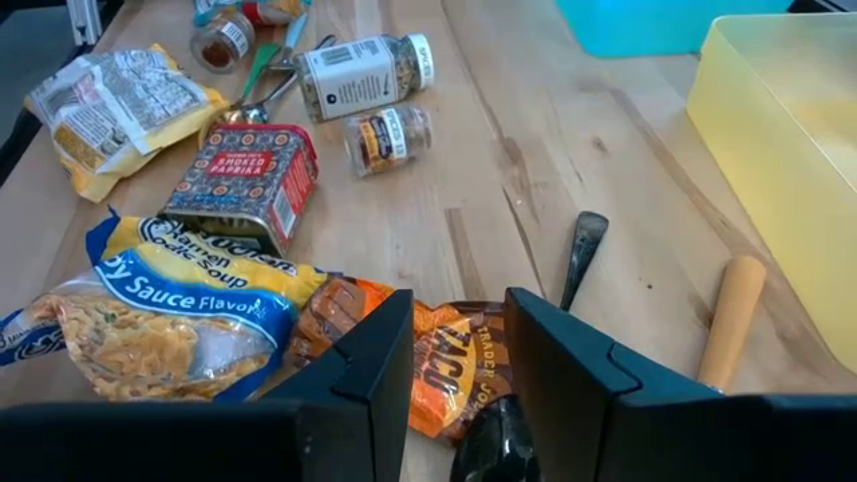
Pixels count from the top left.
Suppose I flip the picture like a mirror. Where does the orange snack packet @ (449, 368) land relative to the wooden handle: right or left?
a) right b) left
a
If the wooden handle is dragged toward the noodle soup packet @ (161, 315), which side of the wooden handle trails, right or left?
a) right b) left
a
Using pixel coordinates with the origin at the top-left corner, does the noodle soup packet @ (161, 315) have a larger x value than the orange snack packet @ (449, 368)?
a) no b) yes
a
